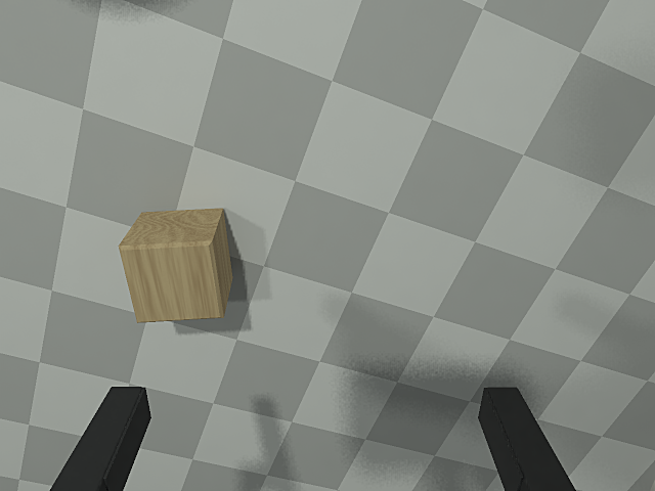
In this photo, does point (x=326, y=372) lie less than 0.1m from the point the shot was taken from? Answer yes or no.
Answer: No
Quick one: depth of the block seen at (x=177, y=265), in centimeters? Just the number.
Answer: 19.6
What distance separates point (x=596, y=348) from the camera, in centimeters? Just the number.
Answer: 27.1
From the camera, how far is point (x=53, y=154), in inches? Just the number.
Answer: 8.2
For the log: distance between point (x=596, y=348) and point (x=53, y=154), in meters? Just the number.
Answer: 0.277
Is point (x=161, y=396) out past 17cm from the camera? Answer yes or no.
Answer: Yes
